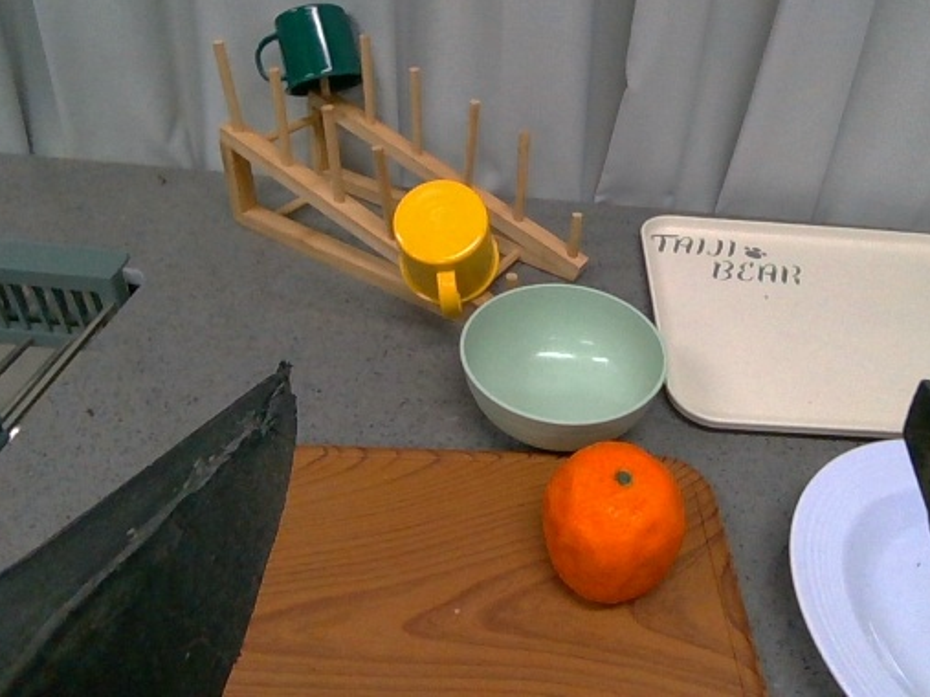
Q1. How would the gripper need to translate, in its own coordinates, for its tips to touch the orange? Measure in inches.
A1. 1.2 right, 8.4 down and 6.5 forward

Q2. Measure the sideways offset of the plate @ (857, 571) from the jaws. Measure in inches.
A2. 6.7 right

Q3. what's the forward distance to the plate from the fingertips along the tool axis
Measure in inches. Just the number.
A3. 7.2

